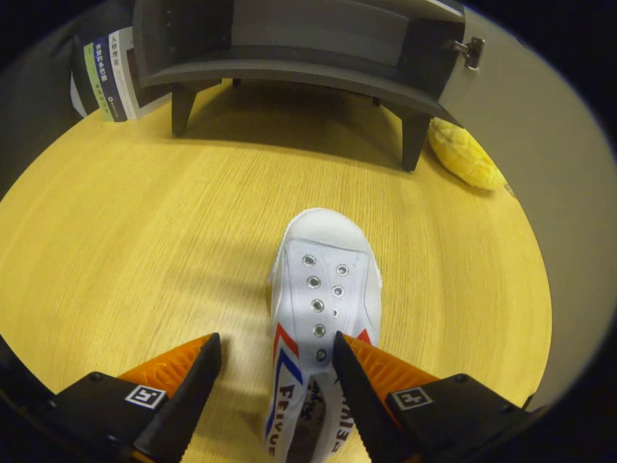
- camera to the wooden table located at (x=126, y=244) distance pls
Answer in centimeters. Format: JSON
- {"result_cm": 18.5}
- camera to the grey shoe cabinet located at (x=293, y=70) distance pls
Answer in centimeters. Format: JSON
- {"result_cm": 18.2}
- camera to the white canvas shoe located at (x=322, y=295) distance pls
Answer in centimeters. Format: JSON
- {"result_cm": 14.7}
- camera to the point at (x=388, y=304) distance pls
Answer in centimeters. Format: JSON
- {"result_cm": 19.0}
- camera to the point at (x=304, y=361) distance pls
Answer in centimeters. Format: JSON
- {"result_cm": 12.4}
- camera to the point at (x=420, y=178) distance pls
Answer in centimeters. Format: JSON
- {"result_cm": 29.6}
